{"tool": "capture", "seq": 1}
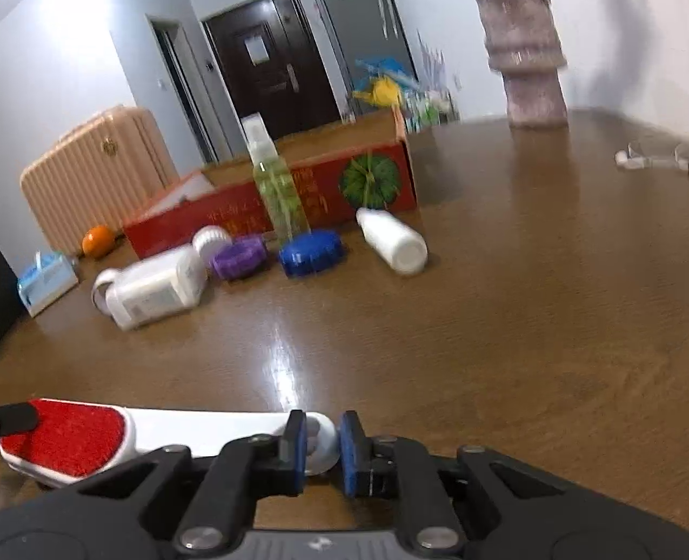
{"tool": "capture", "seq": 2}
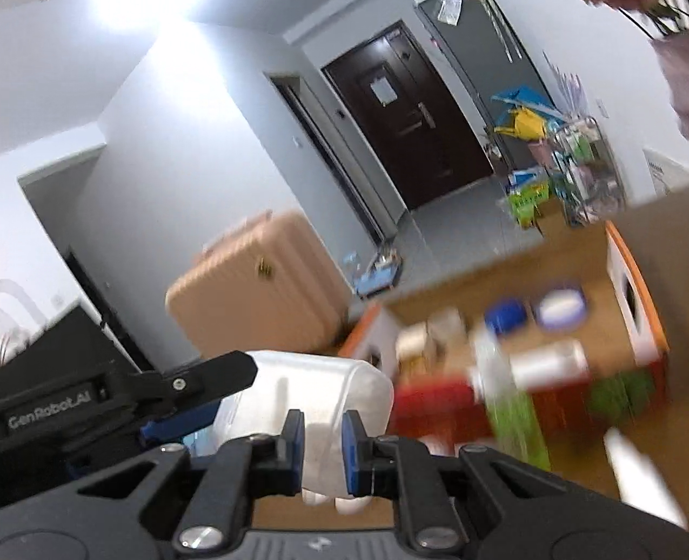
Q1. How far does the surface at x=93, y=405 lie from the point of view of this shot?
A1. Approx. 12.1 centimeters

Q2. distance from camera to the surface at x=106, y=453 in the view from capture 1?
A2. Approx. 15.8 centimeters

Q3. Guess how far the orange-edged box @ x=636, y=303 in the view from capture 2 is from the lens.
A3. Approx. 28.5 centimeters

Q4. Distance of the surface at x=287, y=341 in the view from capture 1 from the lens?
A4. Approx. 25.6 centimeters

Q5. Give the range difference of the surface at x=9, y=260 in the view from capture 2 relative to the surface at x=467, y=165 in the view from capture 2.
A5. Approx. -243.8 centimeters

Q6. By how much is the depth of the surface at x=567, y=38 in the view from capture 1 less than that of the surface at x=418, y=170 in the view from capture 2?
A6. 409.8 centimeters

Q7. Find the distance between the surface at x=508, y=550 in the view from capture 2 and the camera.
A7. Approx. 5.1 centimeters

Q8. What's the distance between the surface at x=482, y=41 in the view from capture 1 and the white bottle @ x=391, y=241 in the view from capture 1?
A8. Approx. 140.9 centimeters

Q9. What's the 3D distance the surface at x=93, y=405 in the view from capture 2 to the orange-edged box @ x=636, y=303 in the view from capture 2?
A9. Approx. 38.6 centimeters

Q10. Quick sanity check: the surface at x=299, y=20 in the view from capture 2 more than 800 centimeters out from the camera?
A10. No

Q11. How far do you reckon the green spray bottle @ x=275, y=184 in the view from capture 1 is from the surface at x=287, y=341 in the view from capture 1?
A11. Approx. 15.4 centimeters

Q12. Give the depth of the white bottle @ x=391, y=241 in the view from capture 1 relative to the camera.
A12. Approx. 27.9 centimeters

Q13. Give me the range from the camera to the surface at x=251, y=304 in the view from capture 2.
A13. Approx. 67.8 centimeters

